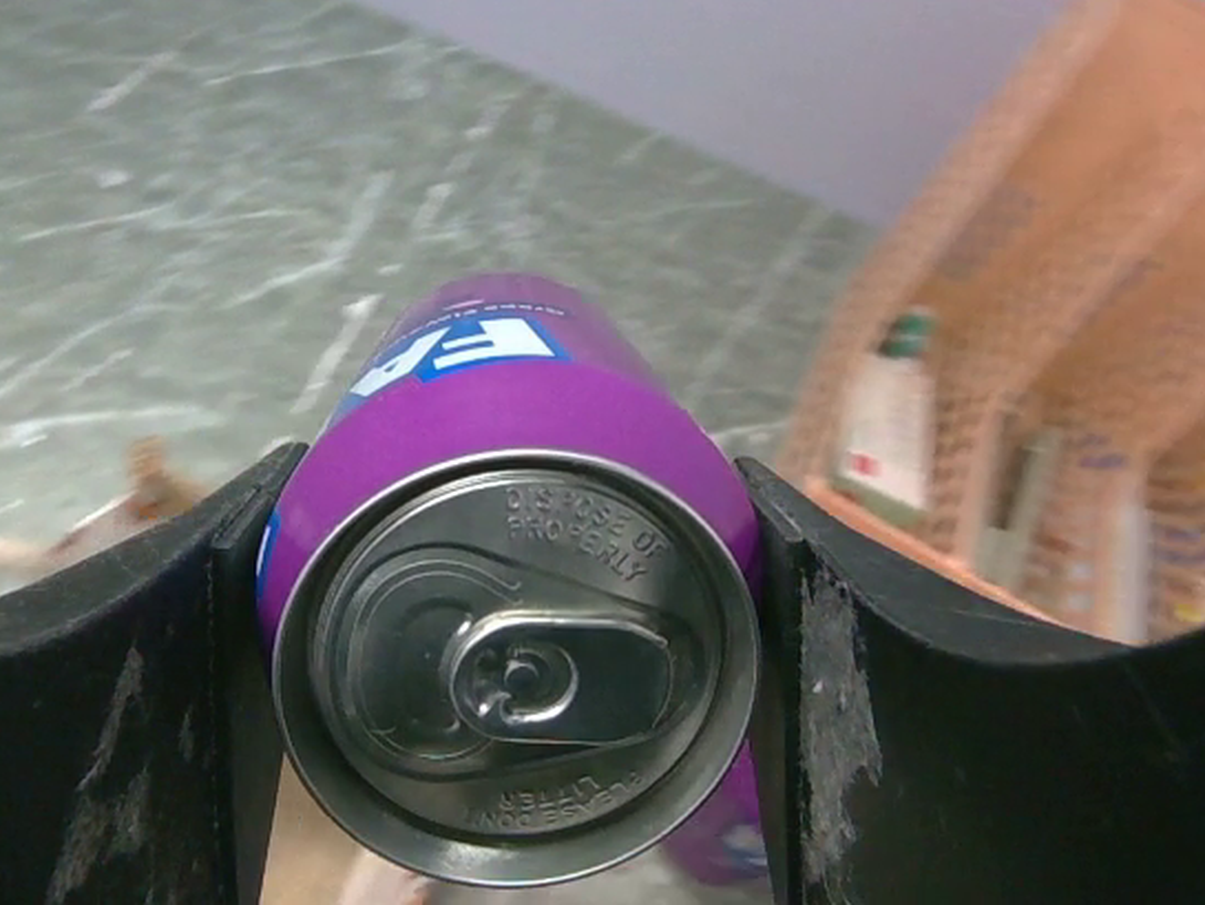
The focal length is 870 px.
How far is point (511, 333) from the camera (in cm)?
13.1
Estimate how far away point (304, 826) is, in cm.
36.5
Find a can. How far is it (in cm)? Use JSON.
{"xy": [509, 560], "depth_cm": 9.8}
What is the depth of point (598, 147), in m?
0.681
